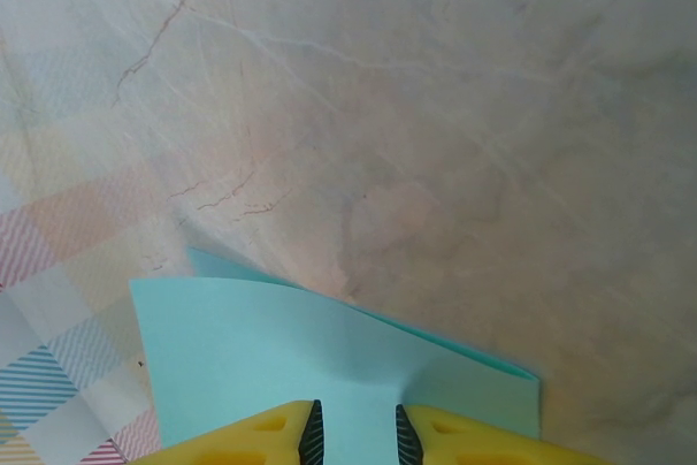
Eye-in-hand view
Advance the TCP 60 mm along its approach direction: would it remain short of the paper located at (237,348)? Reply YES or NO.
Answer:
NO.
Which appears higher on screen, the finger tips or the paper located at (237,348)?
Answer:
The paper located at (237,348).
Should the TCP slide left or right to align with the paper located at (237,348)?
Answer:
Left.
